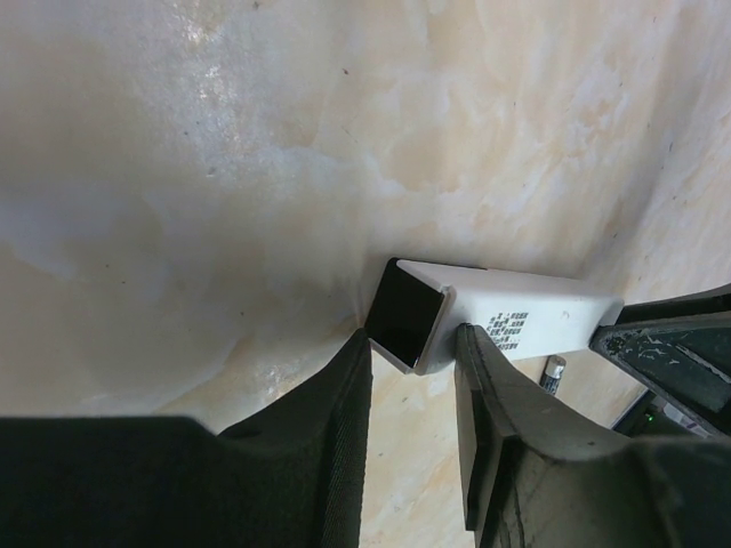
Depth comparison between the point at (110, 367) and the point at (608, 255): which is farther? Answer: point at (608, 255)
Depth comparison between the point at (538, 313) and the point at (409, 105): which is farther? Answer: point at (538, 313)
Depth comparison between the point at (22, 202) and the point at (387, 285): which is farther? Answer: point at (387, 285)
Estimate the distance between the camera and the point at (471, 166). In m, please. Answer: 0.156
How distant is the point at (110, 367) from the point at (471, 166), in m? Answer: 0.113
